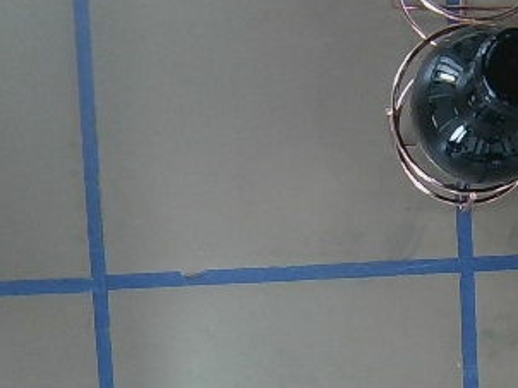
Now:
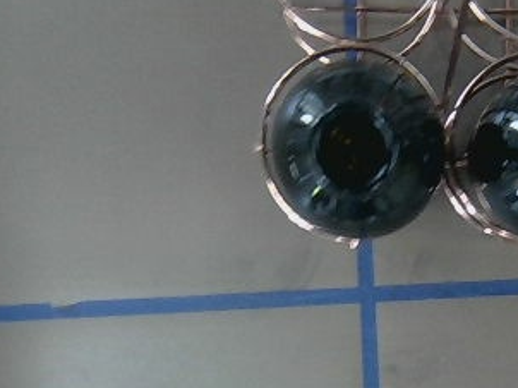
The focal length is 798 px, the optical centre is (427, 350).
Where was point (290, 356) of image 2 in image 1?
[395, 321]
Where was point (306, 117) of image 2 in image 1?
[444, 75]
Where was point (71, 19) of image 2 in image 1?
[206, 19]
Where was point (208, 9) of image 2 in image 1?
[327, 8]
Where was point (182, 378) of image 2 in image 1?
[297, 341]
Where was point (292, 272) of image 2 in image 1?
[398, 243]
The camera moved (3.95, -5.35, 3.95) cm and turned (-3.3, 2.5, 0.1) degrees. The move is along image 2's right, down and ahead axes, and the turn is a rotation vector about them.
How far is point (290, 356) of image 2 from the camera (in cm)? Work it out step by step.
Match in image 1: (395, 321)
Lens distortion: small
Without the rotation = (395, 321) rotated by (3.3, -2.5, -0.1) degrees = (360, 275)
Shift in y = 275 − 356 = -81 px
Pixels from centre = 275 − 350 = -75 px
Depth = (focal length × move down − pixels from centre × move ahead) ÷ shift = (798 × (-5.35) − (-75) × 3.95) ÷ (-81) = (-4269.3 − (-296.25)) ÷ (-81) = -3973.05 ÷ (-81) = 49.1 cm
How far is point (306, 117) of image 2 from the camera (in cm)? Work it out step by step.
Match in image 1: (444, 75)
Lens distortion: small
Without the rotation = (444, 75) rotated by (3.3, -2.5, -0.1) degrees = (409, 22)
Shift in x = 409 − 306 = 103 px
Pixels from centre = 409 − 427 = -18 px
Depth = (focal length × move right − pixels from centre × move ahead) ÷ shift = (798 × 3.95 − (-18) × 3.95) ÷ 103 = (3152.1 − (-71.1)) ÷ 103 = 3223.2 ÷ 103 = 31.3 cm
